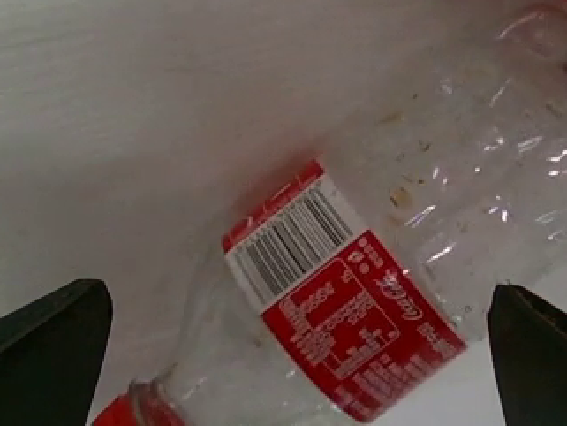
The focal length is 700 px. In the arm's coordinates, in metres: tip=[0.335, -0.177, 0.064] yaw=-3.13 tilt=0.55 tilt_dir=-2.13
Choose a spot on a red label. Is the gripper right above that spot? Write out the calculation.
Red label: pixel (336, 297)
Where the gripper would land: (295, 298)
Gap right in the image ≈ 0.008 m
Gap up in the image ≈ 0.002 m
Image right, in the arm's axes = (cos(yaw), sin(yaw)) = (cos(-3.13), sin(-3.13)) = (-1.000, -0.012)
Image up, in the arm's axes = (-sin(yaw), cos(yaw)) = (0.012, -1.000)
Move = gap right × image right + gap up × image up = 0.008 × (-1.000, -0.012) + 0.002 × (0.012, -1.000) = (-0.008, -0.002) m
Target = tip + move = (0.335, -0.177) + (-0.008, -0.002) = (0.327, -0.179) m
Distance to move = √((-0.008)² + (-0.002)²) = 0.008 m
Lined up (within 0.02 m)? 0.008 < 0.02, so yes
